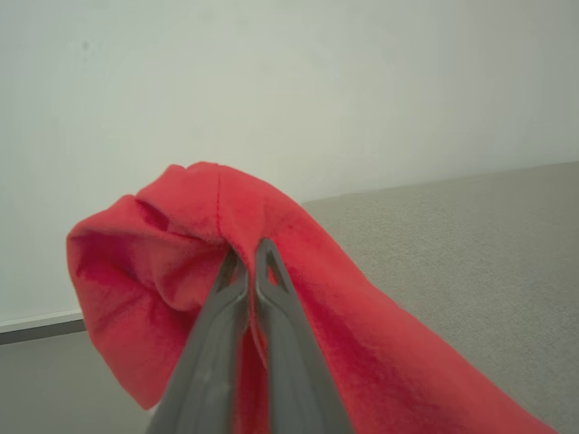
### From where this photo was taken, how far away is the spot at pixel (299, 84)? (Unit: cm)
53

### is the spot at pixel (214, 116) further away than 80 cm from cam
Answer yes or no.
No.

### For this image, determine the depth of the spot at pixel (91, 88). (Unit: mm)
449

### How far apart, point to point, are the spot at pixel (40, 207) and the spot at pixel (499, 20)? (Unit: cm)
91

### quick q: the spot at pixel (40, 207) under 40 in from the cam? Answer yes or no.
Yes.

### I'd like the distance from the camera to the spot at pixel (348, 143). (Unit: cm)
60

